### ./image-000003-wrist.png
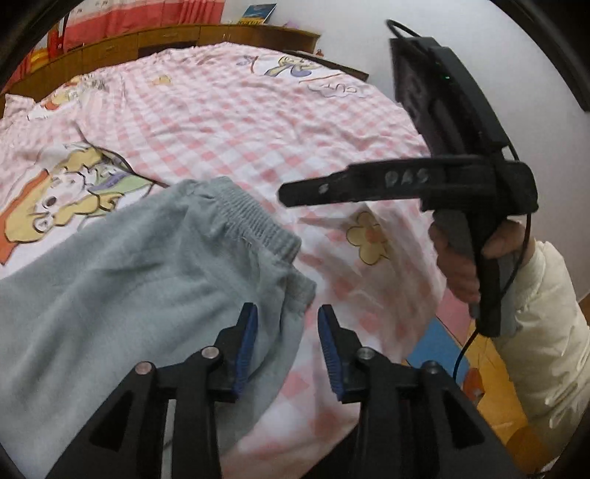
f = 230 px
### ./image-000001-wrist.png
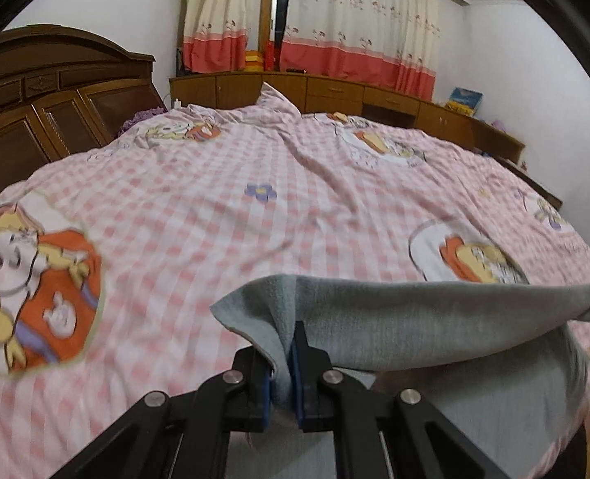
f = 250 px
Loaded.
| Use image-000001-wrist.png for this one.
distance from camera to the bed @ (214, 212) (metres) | 0.358 |
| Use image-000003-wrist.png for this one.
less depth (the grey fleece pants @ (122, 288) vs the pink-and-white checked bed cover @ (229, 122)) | grey fleece pants |
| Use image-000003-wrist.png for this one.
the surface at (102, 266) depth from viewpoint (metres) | 0.104 |
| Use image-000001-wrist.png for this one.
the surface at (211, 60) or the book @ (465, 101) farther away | book @ (465, 101) |
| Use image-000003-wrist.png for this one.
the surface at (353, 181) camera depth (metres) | 0.100 |
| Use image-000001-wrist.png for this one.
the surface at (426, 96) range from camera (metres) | 2.225 |
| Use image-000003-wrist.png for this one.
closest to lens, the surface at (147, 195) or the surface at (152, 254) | surface at (152, 254) |
